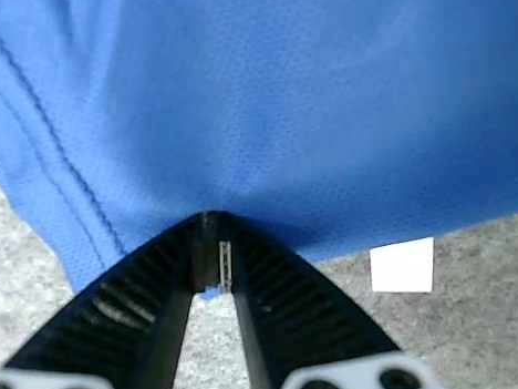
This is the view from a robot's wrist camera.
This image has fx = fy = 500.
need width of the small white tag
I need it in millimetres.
Approximately 16 mm.
